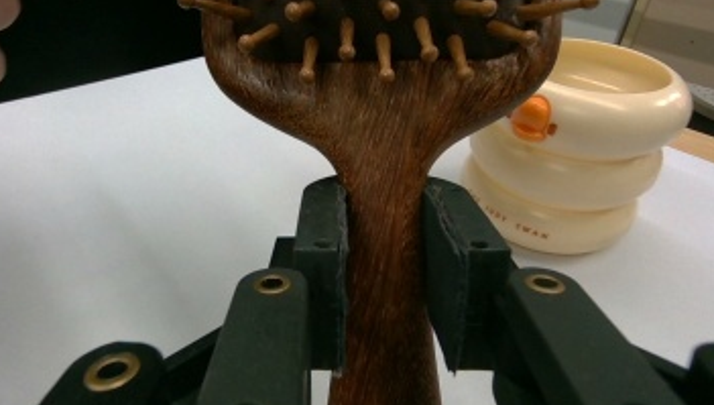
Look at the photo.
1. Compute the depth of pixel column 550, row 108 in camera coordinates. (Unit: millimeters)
about 209 millimeters
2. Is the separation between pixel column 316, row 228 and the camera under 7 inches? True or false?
true
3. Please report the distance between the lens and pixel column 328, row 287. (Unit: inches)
about 2.8 inches
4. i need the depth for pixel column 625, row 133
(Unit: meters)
about 0.208 meters
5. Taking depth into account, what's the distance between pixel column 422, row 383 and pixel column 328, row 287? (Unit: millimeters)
about 30 millimeters
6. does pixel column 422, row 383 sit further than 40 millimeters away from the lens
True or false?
true
